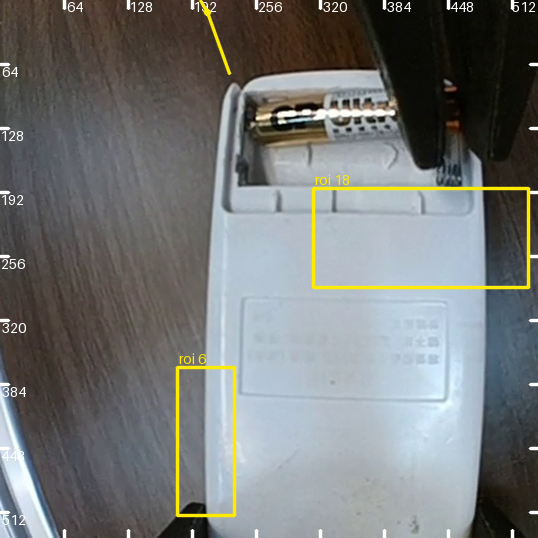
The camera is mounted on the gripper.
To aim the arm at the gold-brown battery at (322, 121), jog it 0.1 inches to the left and 3.2 inches up.
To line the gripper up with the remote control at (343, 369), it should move 0.0 inches to the right and 1.5 inches up.
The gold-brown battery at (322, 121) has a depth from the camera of 3.6 inches.
